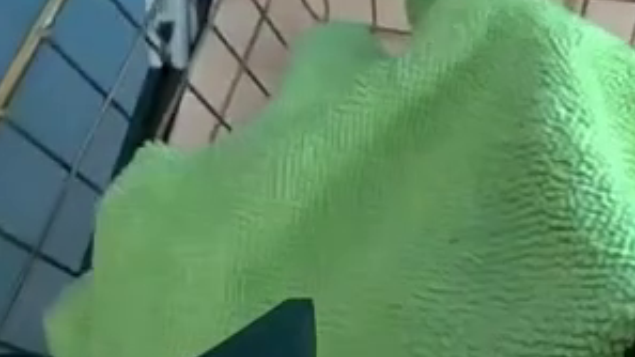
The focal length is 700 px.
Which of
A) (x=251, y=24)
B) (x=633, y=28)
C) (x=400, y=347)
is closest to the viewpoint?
(x=400, y=347)

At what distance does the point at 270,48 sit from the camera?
14.24 inches

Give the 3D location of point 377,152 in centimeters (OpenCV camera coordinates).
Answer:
(1.4, -0.6, 16.2)

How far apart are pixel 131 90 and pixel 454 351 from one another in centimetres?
27.8

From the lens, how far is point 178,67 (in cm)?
36.5

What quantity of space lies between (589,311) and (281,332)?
4.6cm

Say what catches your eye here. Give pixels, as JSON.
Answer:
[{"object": "green towel", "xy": [424, 229]}]

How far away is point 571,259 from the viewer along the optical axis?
105 mm

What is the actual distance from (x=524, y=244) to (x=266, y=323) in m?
0.047

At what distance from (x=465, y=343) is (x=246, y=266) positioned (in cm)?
7.2

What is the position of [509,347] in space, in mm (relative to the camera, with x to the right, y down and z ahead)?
(31, 27, 109)

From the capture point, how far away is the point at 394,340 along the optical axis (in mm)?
132

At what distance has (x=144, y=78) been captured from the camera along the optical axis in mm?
364

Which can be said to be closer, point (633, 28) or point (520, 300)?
point (520, 300)

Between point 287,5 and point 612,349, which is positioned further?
point 287,5

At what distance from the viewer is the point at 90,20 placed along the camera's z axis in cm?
38.6

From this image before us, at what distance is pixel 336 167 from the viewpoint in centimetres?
16.8

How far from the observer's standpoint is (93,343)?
20.4 centimetres
